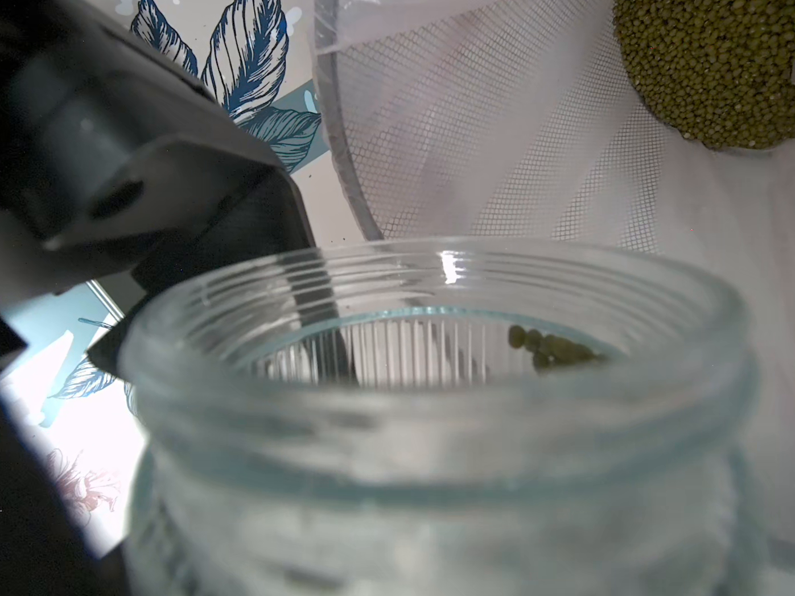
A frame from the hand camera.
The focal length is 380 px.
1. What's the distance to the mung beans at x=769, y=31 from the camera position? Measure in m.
about 0.218 m
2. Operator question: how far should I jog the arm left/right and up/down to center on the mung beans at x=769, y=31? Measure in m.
0.216 m right, 0.106 m up
